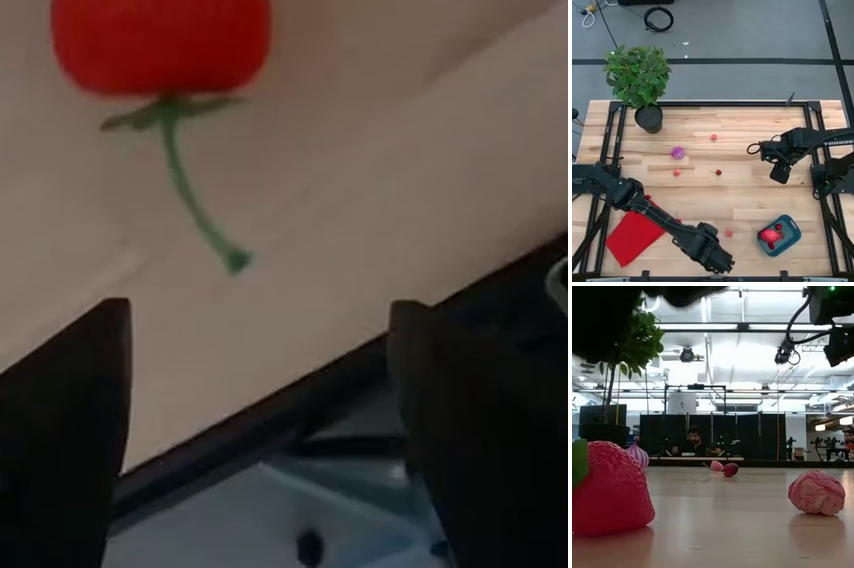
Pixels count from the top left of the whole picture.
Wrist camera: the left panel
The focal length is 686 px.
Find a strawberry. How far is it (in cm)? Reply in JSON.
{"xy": [157, 9], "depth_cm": 11.2}
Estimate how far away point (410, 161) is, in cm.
16.2
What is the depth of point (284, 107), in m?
0.15
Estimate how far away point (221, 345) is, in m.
0.18
